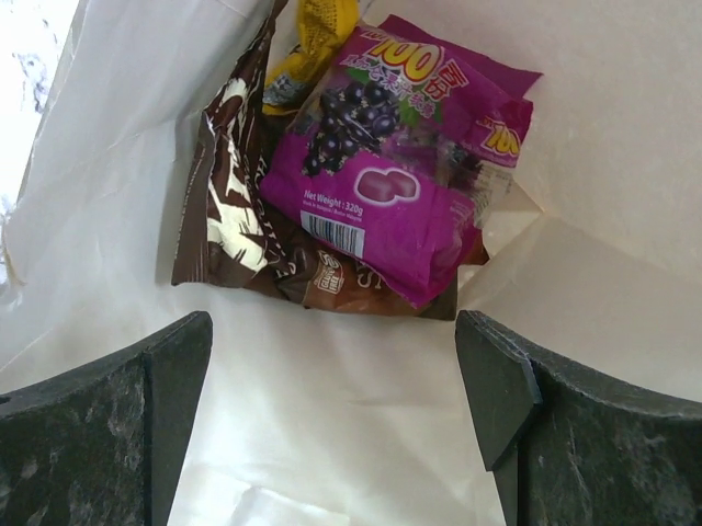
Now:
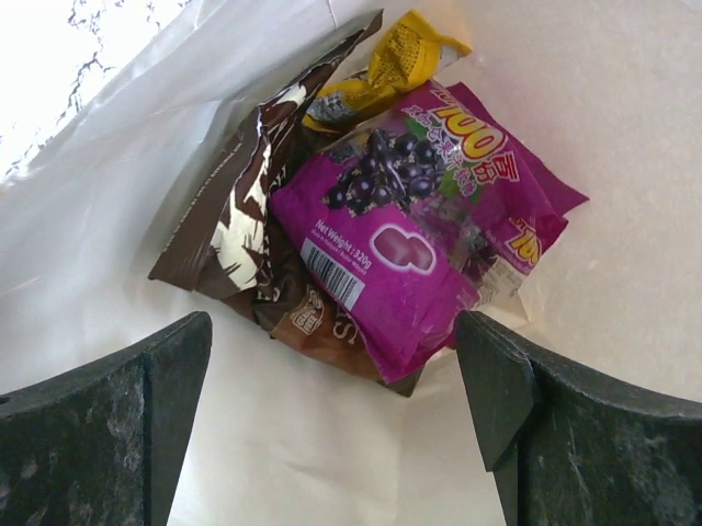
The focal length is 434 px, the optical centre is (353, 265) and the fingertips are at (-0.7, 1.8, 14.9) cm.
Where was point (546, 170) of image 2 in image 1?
[495, 63]
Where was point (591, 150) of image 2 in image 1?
[523, 26]
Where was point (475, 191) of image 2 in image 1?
[435, 109]
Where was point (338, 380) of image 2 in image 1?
[381, 325]
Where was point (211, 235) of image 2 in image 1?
[205, 231]
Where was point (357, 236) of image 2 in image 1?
[342, 190]
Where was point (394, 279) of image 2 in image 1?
[386, 215]
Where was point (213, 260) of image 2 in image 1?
[222, 254]
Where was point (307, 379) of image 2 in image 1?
[352, 332]
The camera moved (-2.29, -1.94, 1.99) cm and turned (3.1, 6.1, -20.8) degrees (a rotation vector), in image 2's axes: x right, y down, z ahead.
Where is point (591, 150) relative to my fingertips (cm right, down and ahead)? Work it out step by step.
Match in image 1: (523, 26)
Lens distortion: small
With the camera's turn undone = (523, 26) rotated by (-3.1, -6.1, 20.8) degrees = (533, 127)
Disparity in x = 533 − 591 = -58 px
Pixels from centre = 533 − 353 = 180 px
Depth = (focal length × move right − pixels from centre × move ahead) / disparity = (434 × (-2.29) − 180 × 1.99) / (-58) = (-993.86 − 358.2) / (-58) = -1352.06 / (-58) = 23.3 cm
Right of the camera ≈ 13.0 cm
Down from the camera ≈ -6.2 cm
Offset = (right, down, depth) − fingertips = (13.0, -6.2, 23.3) − (-0.7, 1.8, 14.9) = (13.7, -8.0, 8.4) cm
Would the fingertips close on that exact spot? no
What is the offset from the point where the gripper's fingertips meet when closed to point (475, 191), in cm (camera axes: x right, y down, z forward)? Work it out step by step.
Match in image 1: (435, 109)
Lens distortion: small
With the camera's turn undone = (435, 109) rotated by (-3.1, -6.1, 20.8) degrees = (432, 167)
Disparity in x = 432 − 475 = -43 px
Pixels from centre = 432 − 353 = 79 px
Depth = (focal length × move right − pixels from centre × move ahead) / disparity = (434 × (-2.29) − 79 × 1.99) / (-43) = (-993.86 − 157.21) / (-43) = -1151.07 / (-43) = 26.8 cm
Right of the camera = (x − centre x) × depth / focal length = (475 − 353) × 26.8 / 434 = 7.5 cm
Down from the camera = (y − centre y) × depth / focal length = (191 − 265) × 26.8 / 434 = -4.6 cm
Offset = (right, down, depth) − fingertips = (7.5, -4.6, 26.8) − (-0.7, 1.8, 14.9) = (8.2, -6.4, 11.9) cm
Would the fingertips close on that exact spot? no
